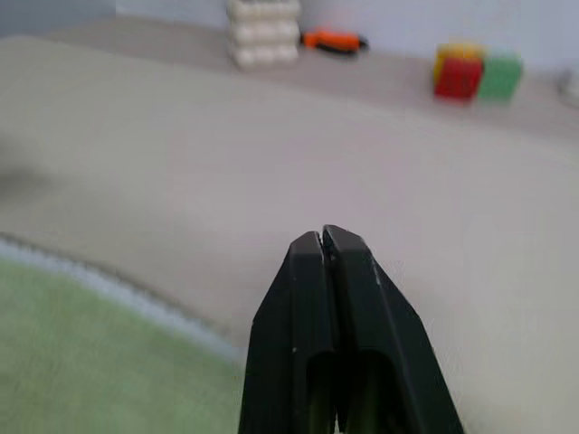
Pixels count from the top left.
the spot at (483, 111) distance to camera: 36.0 centimetres.
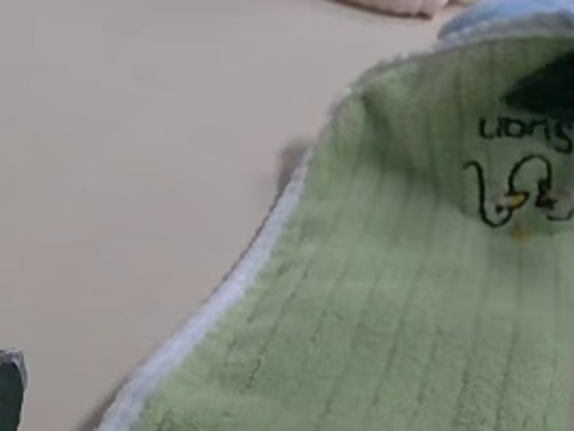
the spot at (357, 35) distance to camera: 58.2 centimetres.
